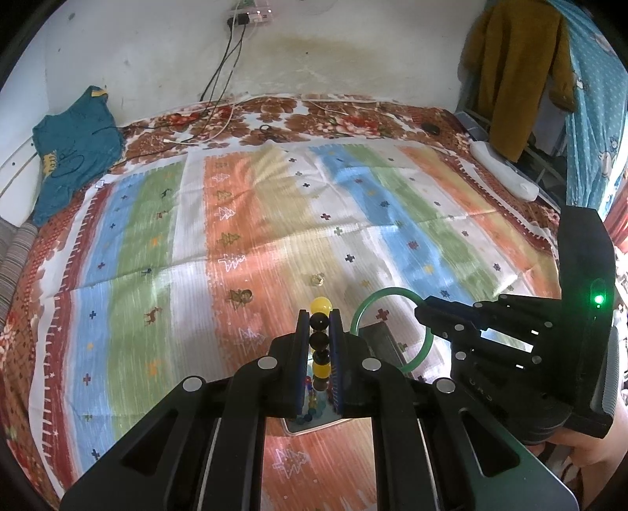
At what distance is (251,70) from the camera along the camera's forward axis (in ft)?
2.416

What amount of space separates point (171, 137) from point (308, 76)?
0.607m

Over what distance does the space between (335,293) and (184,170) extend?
49.6cm

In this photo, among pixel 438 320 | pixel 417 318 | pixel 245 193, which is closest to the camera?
pixel 438 320

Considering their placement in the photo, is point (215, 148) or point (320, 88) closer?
point (215, 148)

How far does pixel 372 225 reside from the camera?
1.522 ft

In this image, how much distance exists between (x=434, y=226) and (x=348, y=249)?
0.234 meters

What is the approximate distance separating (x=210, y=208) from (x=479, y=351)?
1.597 ft

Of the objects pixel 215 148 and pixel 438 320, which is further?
pixel 215 148

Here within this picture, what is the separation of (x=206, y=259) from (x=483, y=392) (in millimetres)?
378

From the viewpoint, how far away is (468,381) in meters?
0.094

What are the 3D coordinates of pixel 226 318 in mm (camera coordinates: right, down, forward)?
(-121, 85, 309)

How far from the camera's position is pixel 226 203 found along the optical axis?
18.45 inches

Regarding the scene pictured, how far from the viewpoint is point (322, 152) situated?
67.0 centimetres

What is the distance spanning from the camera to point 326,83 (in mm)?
866

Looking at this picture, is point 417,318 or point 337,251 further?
point 337,251

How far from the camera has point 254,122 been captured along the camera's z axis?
0.754 m

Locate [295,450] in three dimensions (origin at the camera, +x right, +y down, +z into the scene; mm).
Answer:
(-21, 216, 204)

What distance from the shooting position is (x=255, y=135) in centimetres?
71.4

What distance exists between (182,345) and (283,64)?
1.019 meters

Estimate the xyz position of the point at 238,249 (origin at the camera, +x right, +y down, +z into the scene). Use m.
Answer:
(-0.126, -0.009, 0.388)

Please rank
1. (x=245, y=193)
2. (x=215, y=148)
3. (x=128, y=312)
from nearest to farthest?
1. (x=128, y=312)
2. (x=245, y=193)
3. (x=215, y=148)

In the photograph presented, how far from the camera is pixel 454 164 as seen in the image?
31.09 inches
